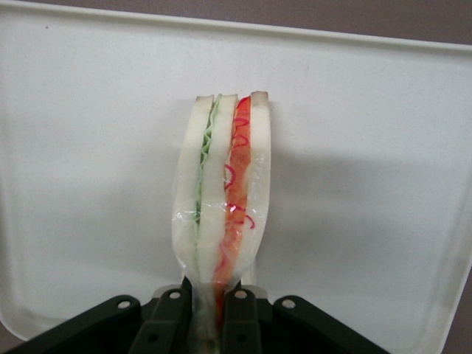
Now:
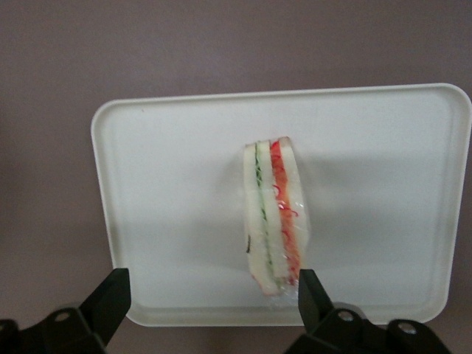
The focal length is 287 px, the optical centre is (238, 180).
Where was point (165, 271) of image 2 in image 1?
[68, 268]
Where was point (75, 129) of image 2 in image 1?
out of view
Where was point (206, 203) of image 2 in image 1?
[134, 180]
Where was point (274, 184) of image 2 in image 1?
[228, 163]
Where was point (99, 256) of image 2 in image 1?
out of view
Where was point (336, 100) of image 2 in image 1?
[338, 53]
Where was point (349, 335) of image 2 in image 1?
on the gripper
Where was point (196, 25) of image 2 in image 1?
out of view
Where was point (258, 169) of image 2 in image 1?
[208, 135]
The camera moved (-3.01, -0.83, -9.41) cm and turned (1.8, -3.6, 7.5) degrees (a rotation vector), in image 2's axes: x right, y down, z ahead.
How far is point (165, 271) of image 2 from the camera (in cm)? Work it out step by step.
Same point in image 1: (68, 268)
Lens distortion: small
Without the rotation = (68, 268) rotated by (-1.8, 3.6, -7.5) degrees = (103, 295)
Disparity in x = 103 − 165 = -62 px
Pixels from centre = 103 − 238 = -135 px
Depth = (focal length × move right − pixels from centre × move ahead) / disparity = (287 × (-3.01) − (-135) × (-9.41)) / (-62) = (-863.87 − 1270.35) / (-62) = -2134.22 / (-62) = 34.4 cm
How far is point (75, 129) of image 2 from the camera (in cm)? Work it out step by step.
Same point in image 1: out of view, so can't triangulate
Depth ≈ 30.7 cm
